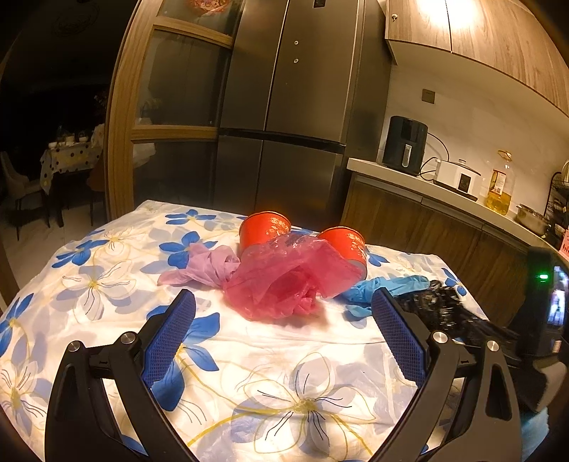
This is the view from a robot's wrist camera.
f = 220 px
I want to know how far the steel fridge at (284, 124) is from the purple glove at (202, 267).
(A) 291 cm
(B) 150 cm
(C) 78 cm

C

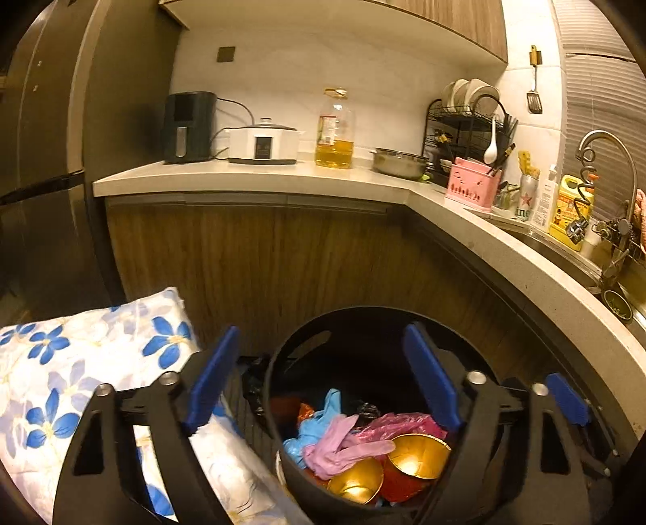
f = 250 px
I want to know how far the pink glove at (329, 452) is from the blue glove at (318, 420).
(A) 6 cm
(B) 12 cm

A

